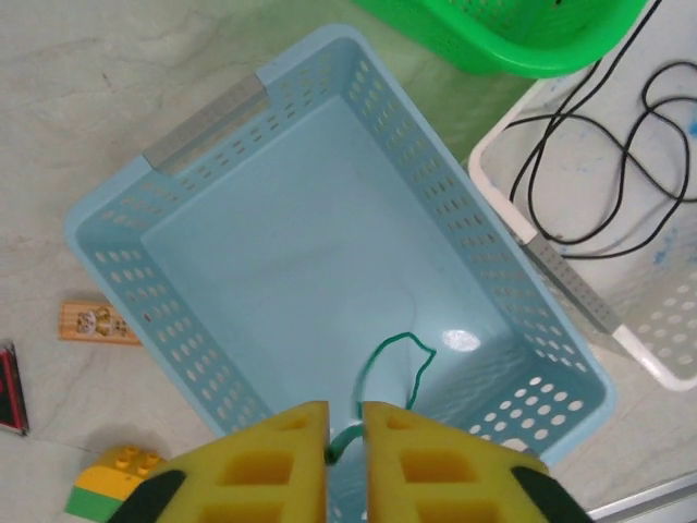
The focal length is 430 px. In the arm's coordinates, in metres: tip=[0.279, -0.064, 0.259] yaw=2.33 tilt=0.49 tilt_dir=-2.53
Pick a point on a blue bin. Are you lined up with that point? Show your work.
Blue bin: at (429, 174)
Going straight down, the gripper lands at: (318, 317)
Offset right in the image ≈ 0.073 m
Offset up in the image ≈ 0.099 m
Image right, in the arm's axes = (cos(yaw), sin(yaw)) = (cos(2.33), sin(2.33)) = (-0.688, 0.725)
Image up, in the arm's axes = (-sin(yaw), cos(yaw)) = (-0.725, -0.688)
Move = offset right × image right + offset up × image up = 0.073 × (-0.688, 0.725) + 0.099 × (-0.725, -0.688) = (-0.122, -0.015) m
Target = tip + move = (0.279, -0.064) + (-0.122, -0.015) = (0.157, -0.079) m
Length of the move = √((-0.122)² + (-0.015)²) = 0.123 m
Lined up (within 0.02 m)? 0.123 ≥ 0.02, so no
